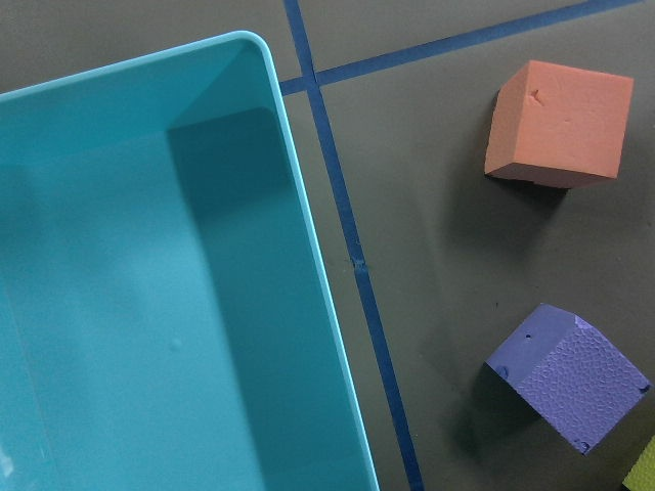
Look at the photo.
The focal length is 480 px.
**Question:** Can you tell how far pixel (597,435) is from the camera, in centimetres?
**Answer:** 28.5

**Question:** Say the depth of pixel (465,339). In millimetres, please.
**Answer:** 343

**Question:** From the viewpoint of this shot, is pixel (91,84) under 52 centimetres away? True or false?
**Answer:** True.

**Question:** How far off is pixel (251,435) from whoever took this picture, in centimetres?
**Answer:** 34.7

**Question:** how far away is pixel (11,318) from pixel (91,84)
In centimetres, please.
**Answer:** 20.1

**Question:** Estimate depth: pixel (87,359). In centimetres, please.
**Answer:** 34.6

